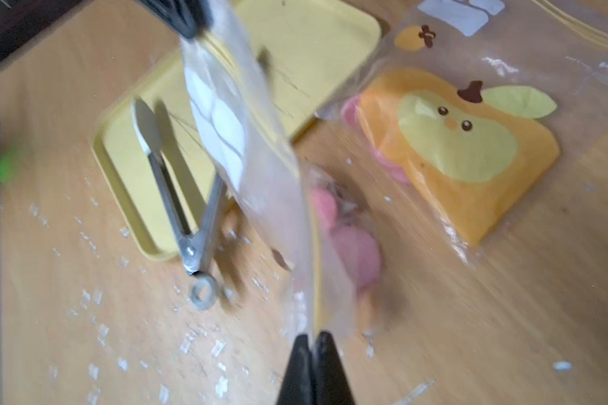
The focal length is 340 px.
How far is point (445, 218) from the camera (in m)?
0.23
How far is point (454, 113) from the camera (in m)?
0.25
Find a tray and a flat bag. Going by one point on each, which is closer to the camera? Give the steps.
Tray: at (307, 29), depth ≈ 38.6 cm
Flat bag: at (499, 103), depth ≈ 25.1 cm
Depths: 25.1 < 38.6
Answer: flat bag
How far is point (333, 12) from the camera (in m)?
0.38
